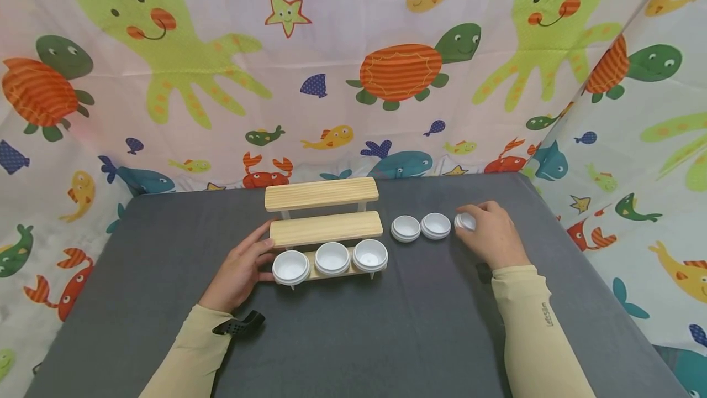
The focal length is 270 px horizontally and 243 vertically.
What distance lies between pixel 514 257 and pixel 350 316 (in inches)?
11.57

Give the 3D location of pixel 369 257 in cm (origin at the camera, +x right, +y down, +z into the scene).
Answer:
(3.0, 10.9, 45.2)

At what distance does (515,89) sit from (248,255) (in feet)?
1.974

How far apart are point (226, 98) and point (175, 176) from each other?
279 mm

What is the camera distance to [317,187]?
486 mm

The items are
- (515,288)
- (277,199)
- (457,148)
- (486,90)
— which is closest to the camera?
(515,288)

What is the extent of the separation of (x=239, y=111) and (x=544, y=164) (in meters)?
0.792

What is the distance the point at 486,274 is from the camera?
48.0cm

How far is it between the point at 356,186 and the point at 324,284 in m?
0.217

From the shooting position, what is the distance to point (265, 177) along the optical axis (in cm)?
66.3

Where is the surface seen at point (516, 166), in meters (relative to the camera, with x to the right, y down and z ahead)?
(0.441, -0.097, 0.716)

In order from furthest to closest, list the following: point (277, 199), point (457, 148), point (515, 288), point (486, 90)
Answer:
1. point (457, 148)
2. point (486, 90)
3. point (277, 199)
4. point (515, 288)

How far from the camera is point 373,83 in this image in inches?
19.26

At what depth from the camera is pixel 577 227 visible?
60.7cm

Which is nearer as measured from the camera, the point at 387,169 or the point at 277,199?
the point at 277,199

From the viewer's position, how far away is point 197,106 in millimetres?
493

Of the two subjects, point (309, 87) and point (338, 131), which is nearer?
point (309, 87)

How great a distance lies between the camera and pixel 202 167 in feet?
2.026

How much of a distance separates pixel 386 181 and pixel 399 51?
353mm

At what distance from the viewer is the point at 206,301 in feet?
1.342

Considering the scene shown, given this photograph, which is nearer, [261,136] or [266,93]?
[266,93]

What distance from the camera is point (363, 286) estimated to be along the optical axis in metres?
0.513

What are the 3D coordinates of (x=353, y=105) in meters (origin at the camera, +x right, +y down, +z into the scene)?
(0.004, -0.203, 0.525)
